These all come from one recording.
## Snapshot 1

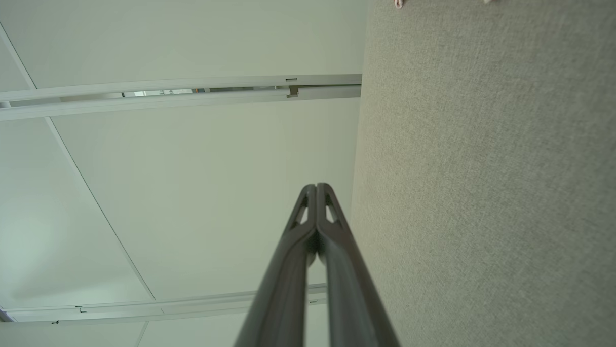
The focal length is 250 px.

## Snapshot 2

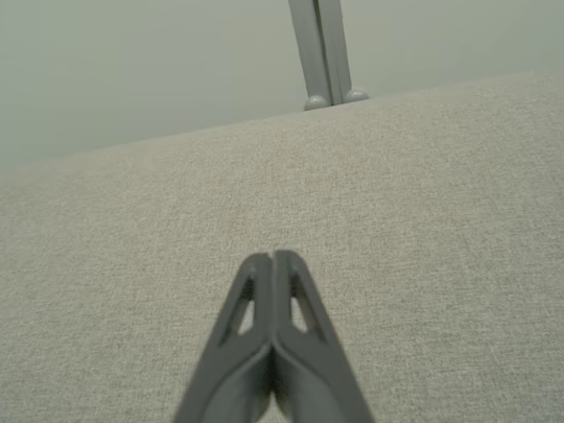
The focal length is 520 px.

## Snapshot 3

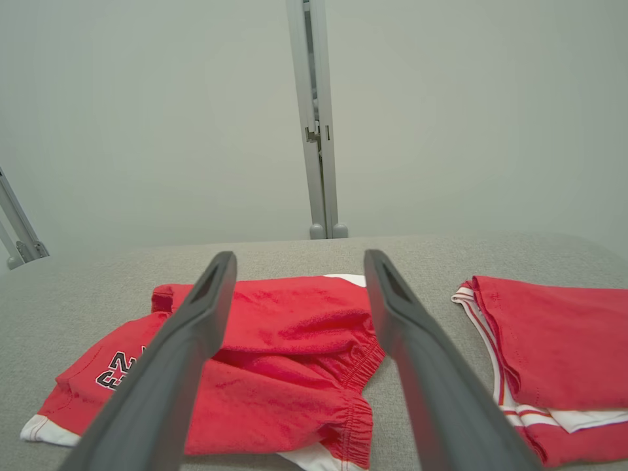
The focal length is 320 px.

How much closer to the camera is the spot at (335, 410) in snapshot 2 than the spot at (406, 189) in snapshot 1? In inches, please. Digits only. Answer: 8.1
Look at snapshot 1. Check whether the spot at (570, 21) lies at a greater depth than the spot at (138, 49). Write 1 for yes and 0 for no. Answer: 0
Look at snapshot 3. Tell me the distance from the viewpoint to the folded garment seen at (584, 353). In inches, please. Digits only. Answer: 10.9
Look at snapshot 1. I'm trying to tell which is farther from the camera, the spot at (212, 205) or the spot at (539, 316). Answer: spot at (212, 205)
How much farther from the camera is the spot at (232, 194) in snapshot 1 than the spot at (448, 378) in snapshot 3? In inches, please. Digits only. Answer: 35.9
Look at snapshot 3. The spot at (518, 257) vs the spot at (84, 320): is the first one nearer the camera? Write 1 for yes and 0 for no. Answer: 0
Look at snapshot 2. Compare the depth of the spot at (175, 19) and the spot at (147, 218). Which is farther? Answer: spot at (175, 19)
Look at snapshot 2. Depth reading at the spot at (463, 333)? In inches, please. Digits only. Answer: 10.1
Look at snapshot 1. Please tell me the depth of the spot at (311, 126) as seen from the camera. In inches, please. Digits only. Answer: 33.7
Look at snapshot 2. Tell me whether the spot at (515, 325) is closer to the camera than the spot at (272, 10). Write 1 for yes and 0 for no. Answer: 1
